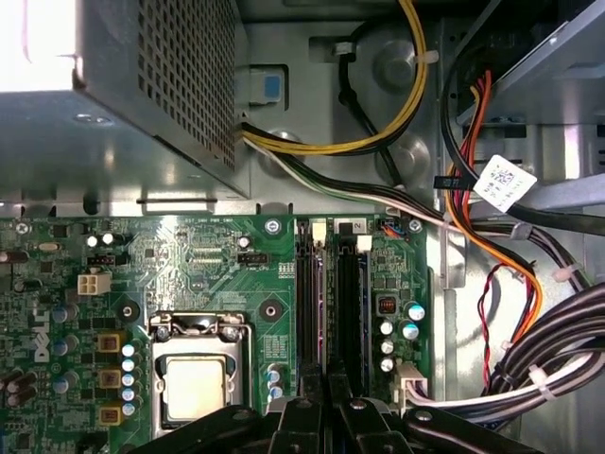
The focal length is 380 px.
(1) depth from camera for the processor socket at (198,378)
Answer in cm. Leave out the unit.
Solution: 18.6
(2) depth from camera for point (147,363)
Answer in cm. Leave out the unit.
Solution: 19.1
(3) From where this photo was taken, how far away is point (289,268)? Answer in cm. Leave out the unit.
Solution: 19.2
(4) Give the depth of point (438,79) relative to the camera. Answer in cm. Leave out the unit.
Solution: 20.0
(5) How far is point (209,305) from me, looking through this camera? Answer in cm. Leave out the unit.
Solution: 19.3
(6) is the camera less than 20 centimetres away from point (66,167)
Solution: Yes
